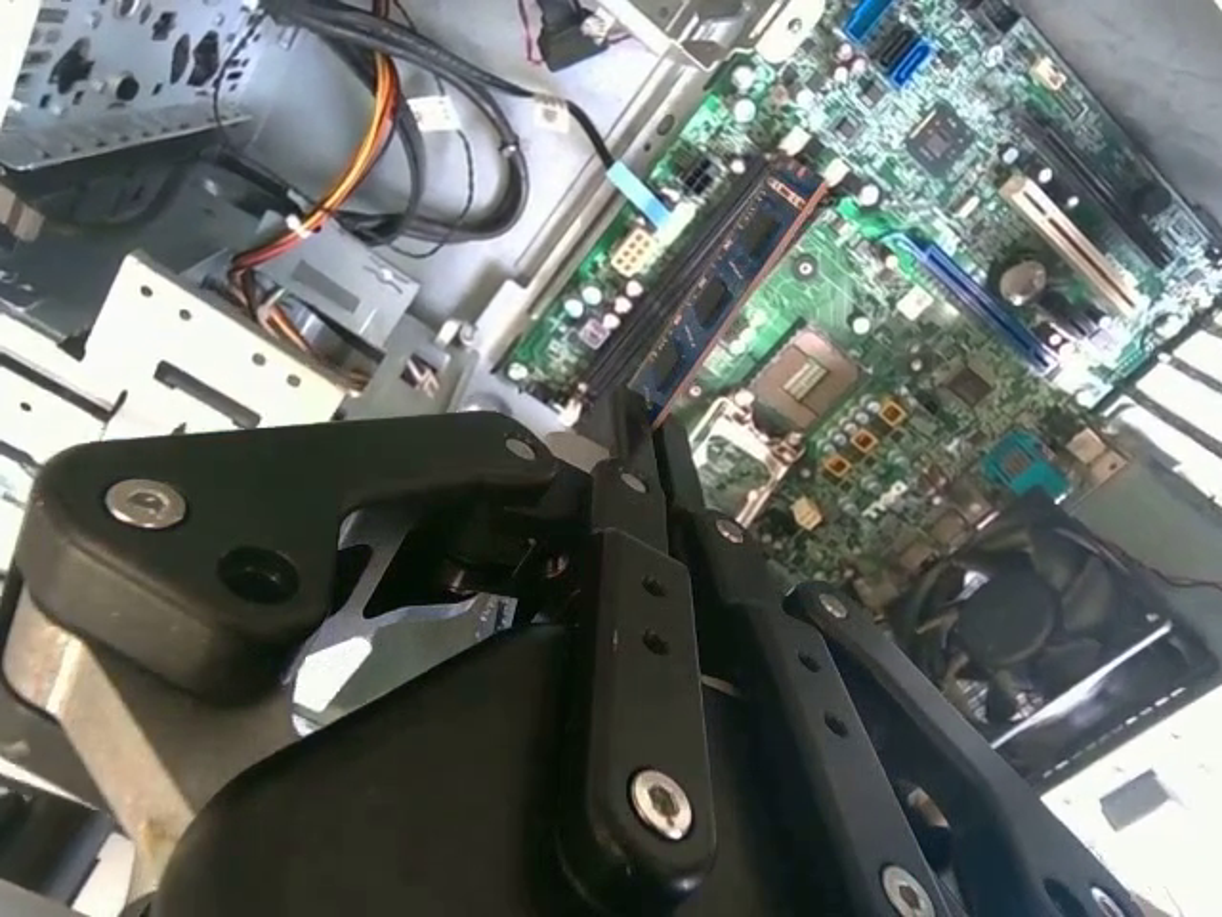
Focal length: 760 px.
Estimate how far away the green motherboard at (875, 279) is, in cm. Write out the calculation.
Real span ≈ 25.3 cm
Edges: (678, 132), (1121, 464)
Apparent span = sqrt((1121 - 678)^2 + (464 - 132)^2) = 554 px
Distance from the camera = focal length * real span / apparent span = 760 * 25.3 / 554 = 34.7 cm
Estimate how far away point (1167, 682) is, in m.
0.262
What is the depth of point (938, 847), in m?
0.085
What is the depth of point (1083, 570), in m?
0.295
